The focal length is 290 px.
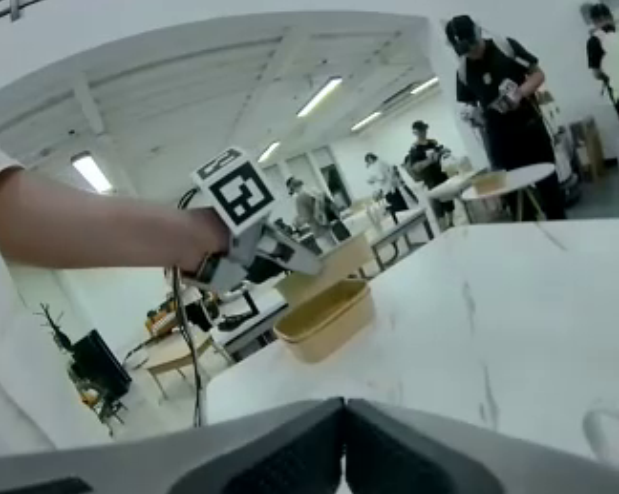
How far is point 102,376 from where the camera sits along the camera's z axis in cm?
354.4

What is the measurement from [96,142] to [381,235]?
2.98m

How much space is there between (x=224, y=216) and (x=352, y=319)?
0.26m

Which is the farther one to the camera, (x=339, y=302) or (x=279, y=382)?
(x=339, y=302)

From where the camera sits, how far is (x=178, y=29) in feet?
5.30

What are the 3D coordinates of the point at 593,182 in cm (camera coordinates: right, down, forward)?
(300.0, -74.0, 218.9)

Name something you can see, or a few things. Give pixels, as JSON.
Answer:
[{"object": "yellow container", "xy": [323, 313]}]

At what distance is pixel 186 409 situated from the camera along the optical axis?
252.2cm

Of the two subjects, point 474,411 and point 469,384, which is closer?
point 474,411

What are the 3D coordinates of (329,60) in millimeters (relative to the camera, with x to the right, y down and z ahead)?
(215, -2556, 3554)

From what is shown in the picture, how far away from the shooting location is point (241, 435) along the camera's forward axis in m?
0.07

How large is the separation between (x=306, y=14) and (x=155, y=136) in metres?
2.39

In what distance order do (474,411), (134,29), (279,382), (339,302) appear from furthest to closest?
(134,29) > (339,302) > (279,382) > (474,411)

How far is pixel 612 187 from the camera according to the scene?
1.87 metres

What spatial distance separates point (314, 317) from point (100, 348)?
4677 millimetres

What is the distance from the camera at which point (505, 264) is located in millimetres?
412

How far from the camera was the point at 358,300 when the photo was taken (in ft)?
1.48

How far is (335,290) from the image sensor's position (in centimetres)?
56.0
